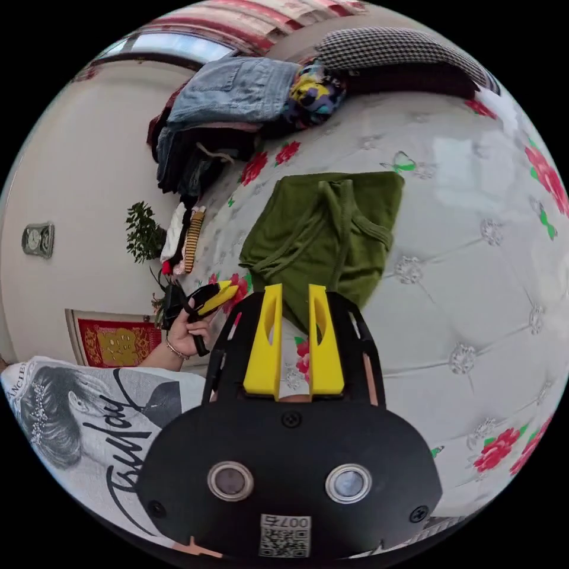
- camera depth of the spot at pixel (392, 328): 0.178m
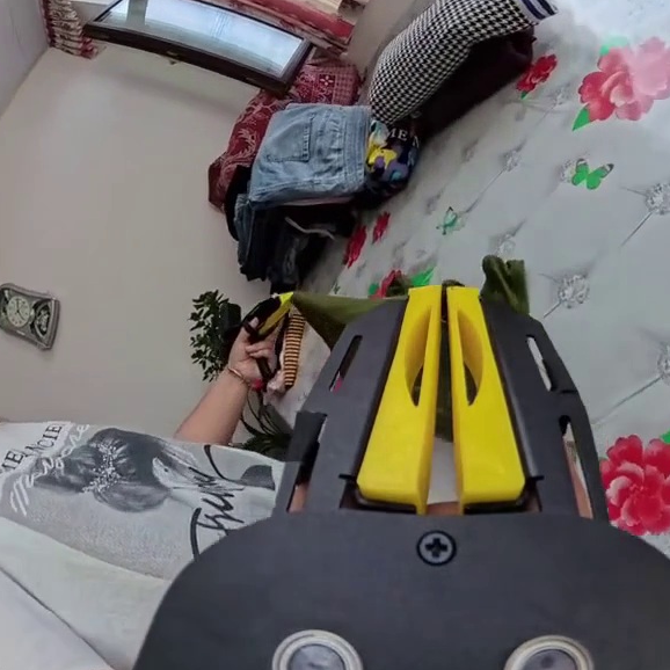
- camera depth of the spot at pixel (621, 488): 0.183m
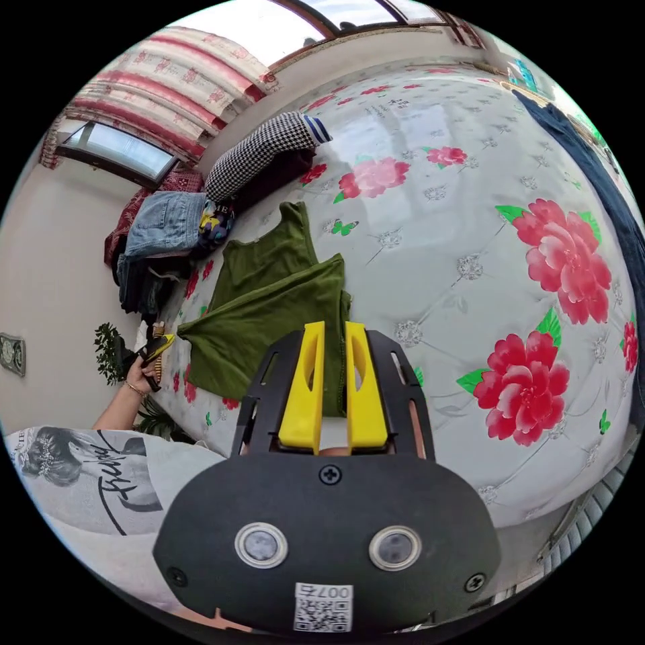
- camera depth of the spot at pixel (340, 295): 0.289m
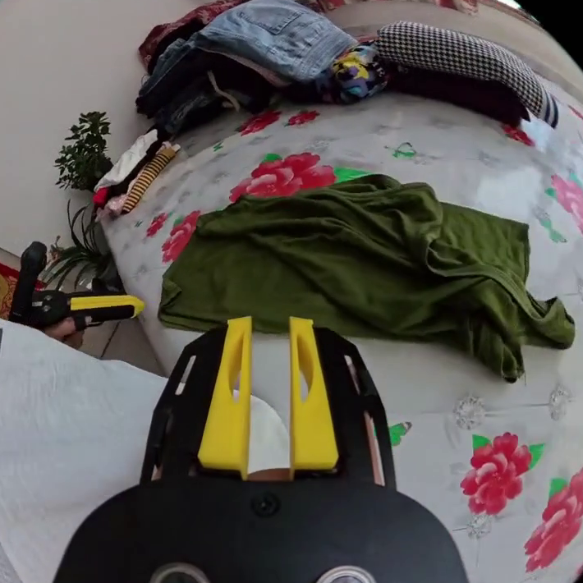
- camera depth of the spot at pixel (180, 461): 0.048m
